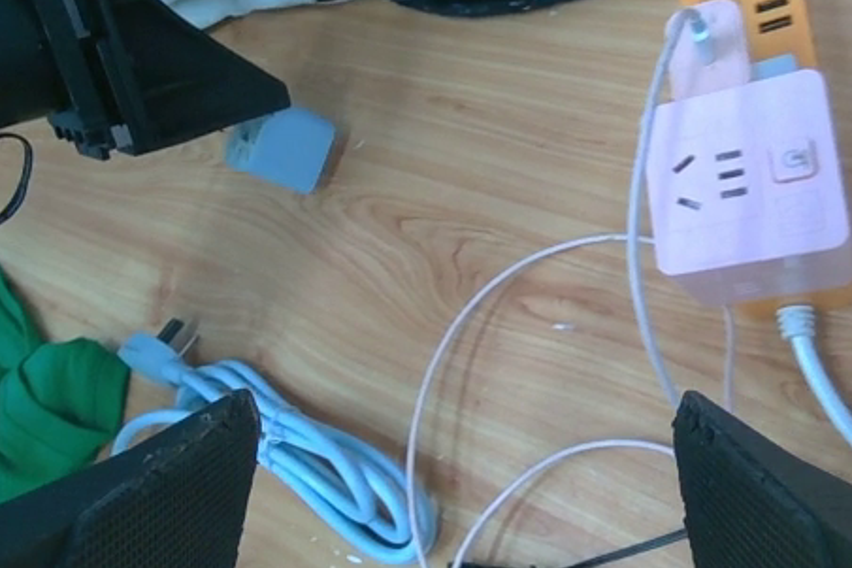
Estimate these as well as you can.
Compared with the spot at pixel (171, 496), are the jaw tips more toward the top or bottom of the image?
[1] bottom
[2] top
[2] top
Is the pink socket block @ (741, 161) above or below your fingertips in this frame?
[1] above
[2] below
[1] above
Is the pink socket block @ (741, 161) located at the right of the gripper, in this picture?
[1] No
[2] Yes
[2] Yes
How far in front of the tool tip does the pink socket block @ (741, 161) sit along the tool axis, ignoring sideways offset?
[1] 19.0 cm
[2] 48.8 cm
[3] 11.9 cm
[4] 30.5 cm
[3] 11.9 cm
